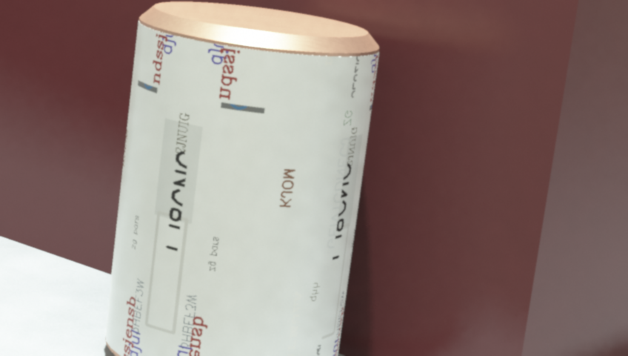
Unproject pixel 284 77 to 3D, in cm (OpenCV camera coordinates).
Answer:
(-0.9, -2.9, 46.5)

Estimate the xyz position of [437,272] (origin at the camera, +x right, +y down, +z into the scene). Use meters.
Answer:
(0.039, 0.030, 0.517)

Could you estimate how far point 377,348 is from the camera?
53.4cm

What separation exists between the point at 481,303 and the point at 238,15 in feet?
0.385

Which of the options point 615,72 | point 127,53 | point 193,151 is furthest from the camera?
point 127,53

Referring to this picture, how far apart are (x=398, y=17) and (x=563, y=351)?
12.0 cm

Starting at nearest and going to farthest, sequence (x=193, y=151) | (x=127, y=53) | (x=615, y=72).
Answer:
(x=193, y=151) → (x=615, y=72) → (x=127, y=53)

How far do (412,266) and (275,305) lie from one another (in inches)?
2.39

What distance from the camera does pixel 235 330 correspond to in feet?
1.573

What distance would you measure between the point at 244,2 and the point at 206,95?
3.69 inches

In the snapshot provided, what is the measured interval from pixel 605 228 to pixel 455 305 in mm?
58

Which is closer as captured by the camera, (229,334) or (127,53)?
(229,334)

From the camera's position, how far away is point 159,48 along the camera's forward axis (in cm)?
47.6

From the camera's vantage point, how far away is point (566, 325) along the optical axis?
52.4 centimetres

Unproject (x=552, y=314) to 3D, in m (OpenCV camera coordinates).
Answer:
(0.075, 0.043, 0.513)

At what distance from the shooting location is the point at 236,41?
463 millimetres

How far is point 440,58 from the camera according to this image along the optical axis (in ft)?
1.673

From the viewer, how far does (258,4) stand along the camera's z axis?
1.805 feet

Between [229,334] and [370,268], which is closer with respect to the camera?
[229,334]

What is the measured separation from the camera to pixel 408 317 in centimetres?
52.5

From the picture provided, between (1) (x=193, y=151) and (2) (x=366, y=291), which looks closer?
(1) (x=193, y=151)

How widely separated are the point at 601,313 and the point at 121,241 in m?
0.164

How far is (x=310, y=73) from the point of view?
0.468 meters
